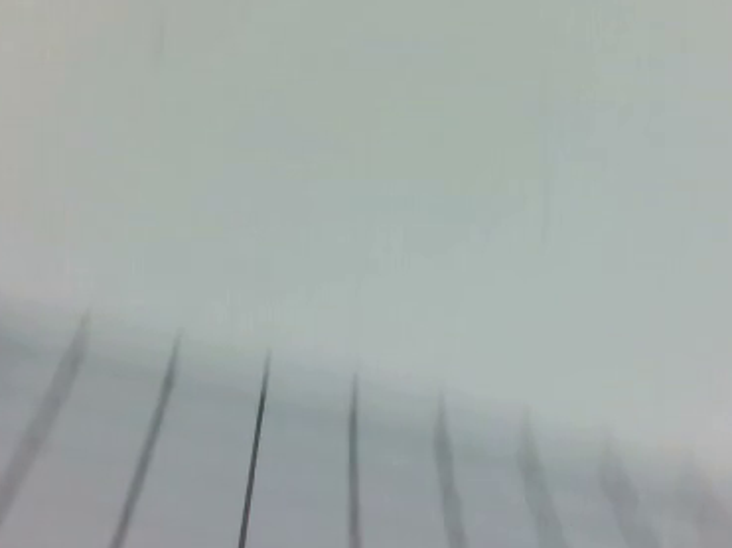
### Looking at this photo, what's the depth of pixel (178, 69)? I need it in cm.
60.2 cm.

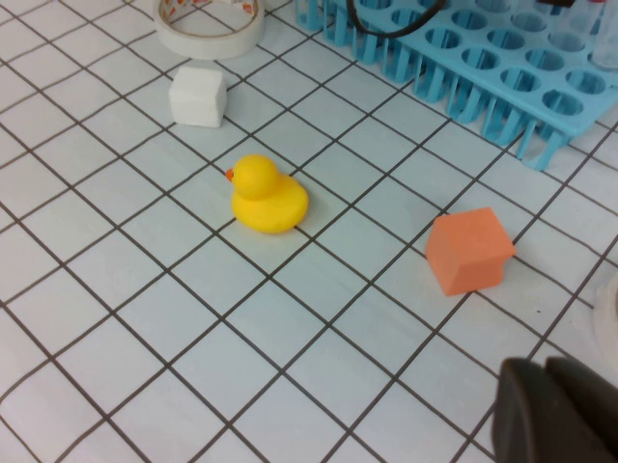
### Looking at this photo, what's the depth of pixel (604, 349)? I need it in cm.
33.5 cm.

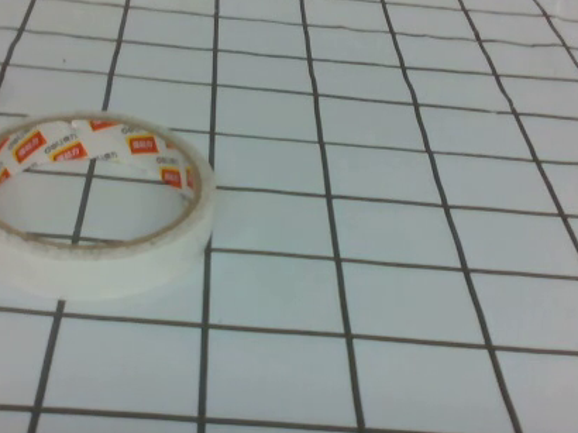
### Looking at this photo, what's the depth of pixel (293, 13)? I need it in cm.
49.2 cm.

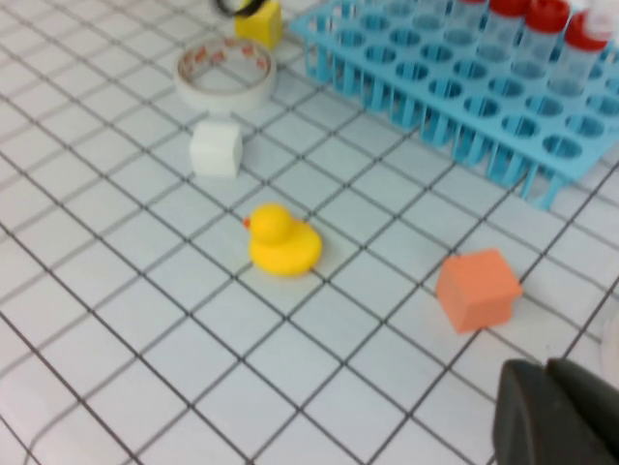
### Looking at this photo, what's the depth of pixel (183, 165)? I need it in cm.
46.6 cm.

